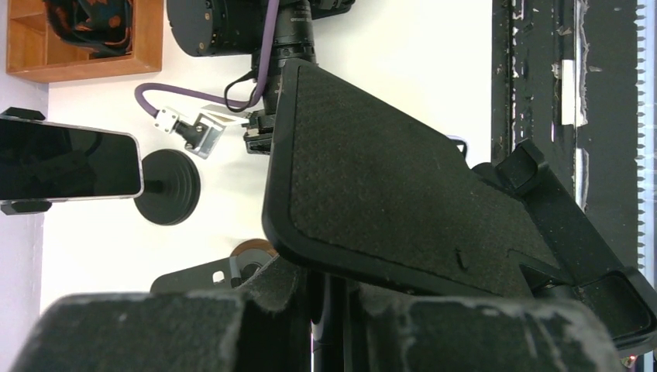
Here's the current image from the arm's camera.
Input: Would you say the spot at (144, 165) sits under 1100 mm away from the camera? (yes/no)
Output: Yes
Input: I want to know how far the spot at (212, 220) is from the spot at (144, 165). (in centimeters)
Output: Close to 13.5 cm.
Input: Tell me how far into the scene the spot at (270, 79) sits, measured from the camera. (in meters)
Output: Roughly 0.297 m from the viewpoint.
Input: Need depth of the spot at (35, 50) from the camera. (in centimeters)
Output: Somewhere near 54.7 cm.
